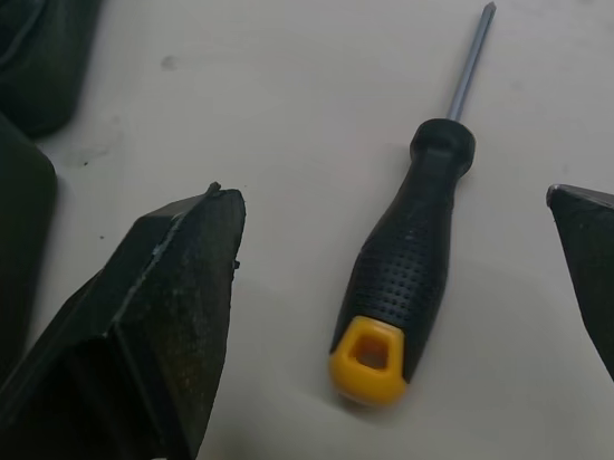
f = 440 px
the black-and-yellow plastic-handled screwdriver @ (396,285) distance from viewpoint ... 112 mm
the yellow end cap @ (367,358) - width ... 17 mm
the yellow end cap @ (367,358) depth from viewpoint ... 108 mm
